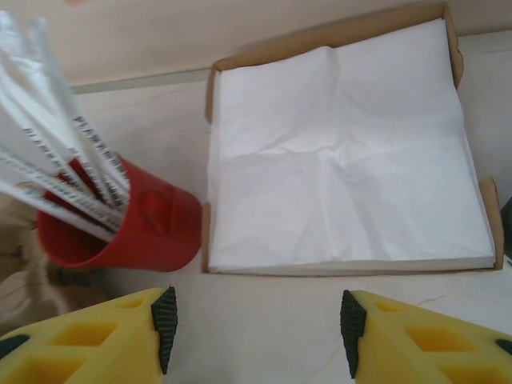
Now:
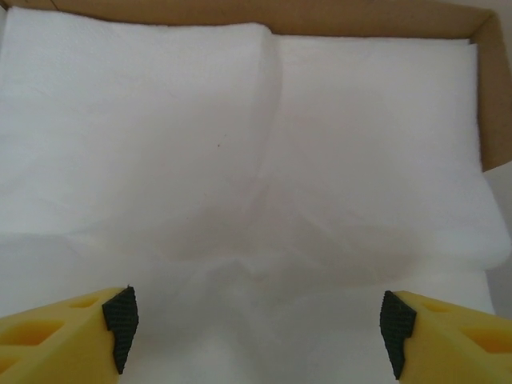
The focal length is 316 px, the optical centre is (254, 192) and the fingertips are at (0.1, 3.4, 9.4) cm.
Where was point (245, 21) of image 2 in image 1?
[317, 46]
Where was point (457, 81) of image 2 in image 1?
[434, 42]
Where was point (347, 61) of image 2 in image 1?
[372, 49]
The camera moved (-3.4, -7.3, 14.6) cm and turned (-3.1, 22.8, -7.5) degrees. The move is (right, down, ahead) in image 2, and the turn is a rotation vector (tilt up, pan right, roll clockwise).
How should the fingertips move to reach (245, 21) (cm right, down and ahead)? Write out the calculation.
Same point in image 1: (317, 46)
Lens distortion: small, but there's too little parallax to triangulate reliably
Depth by eye ≈ 13.9 cm
Right of the camera = (x - centre x) * depth / focal length = (245 - 254) * 13.9 / 316 = -0.4 cm
Down from the camera = (y - centre y) * depth / focal length = (21 - 192) * 13.9 / 316 = -7.5 cm
Offset = (right, down, depth) - fingertips = (-0.4, -7.5, 13.9) - (0.1, 3.4, 9.4) = (-0.5, -10.9, 4.5) cm
If I closed now, would that point be between the fingertips? no
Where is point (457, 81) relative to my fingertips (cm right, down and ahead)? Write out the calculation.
Same point in image 1: (434, 42)
Lens distortion: small
Without the rotation = (434, 42) rotated by (3.1, -22.8, 7.5) degrees = (311, 57)
Parallax in x = 311 - 457 = -146 px
Pixels from centre = 311 - 254 = 57 px
Depth = (focal length * move right - pixels from centre * move ahead) / parallax = (316 * (-3.4) - 57 * 14.6) / (-146) = (-1074.4 - 832.2) / (-146) = -1906.6 / (-146) = 13.1 cm
Right of the camera ≈ 8.6 cm
Down from the camera ≈ -4.6 cm
Offset = (right, down, depth) - fingertips = (8.6, -4.6, 13.1) - (0.1, 3.4, 9.4) = (8.5, -8.0, 3.7) cm
If I closed now, would that point be between the fingertips? no
